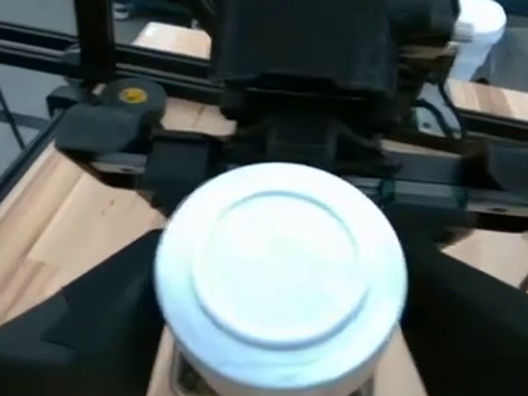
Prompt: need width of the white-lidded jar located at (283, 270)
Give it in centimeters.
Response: 4.5 centimeters

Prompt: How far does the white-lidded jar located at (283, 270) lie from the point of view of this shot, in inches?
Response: 3.3 inches

